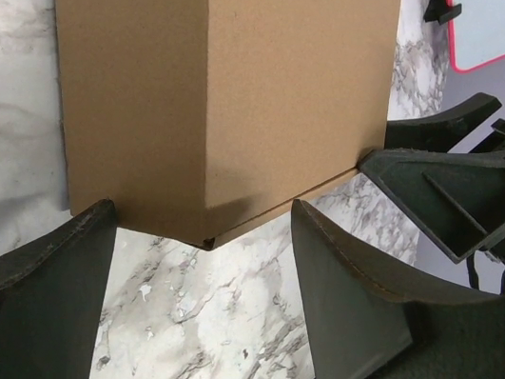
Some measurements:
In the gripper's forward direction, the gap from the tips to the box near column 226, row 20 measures 31 mm.
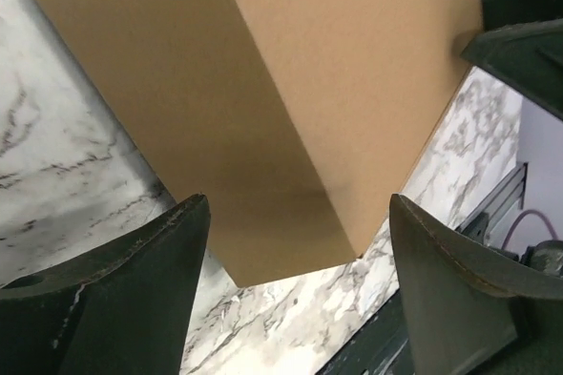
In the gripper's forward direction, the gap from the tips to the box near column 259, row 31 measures 16 mm.
